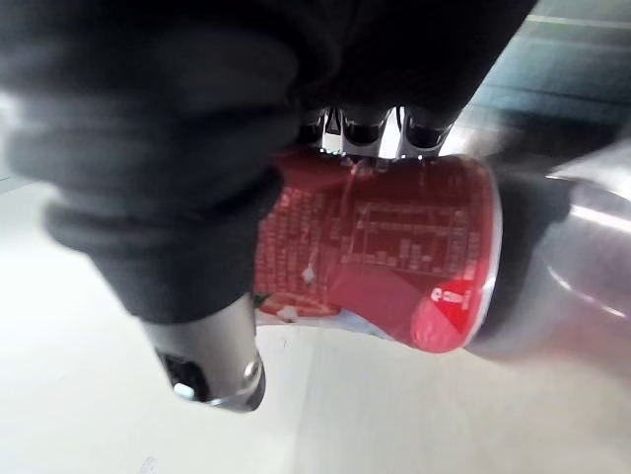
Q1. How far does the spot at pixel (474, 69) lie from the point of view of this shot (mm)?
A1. Around 73 millimetres

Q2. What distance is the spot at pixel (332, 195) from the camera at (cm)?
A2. Around 10.0 centimetres

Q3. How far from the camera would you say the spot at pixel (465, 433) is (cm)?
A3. Around 15.5 centimetres

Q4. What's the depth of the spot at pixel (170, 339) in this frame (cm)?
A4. Around 7.1 centimetres

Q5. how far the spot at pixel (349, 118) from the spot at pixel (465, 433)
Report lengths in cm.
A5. Around 16.7 centimetres

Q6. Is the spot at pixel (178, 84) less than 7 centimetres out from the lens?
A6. Yes

